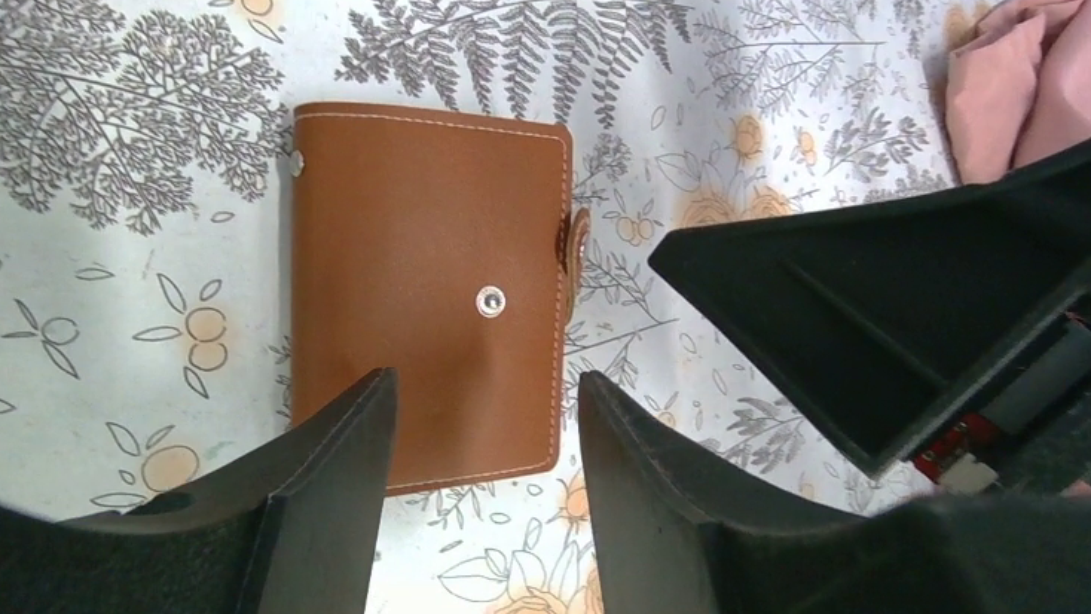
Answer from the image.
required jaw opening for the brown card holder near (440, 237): 8.0 centimeters.
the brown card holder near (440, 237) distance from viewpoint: 17.4 centimeters.
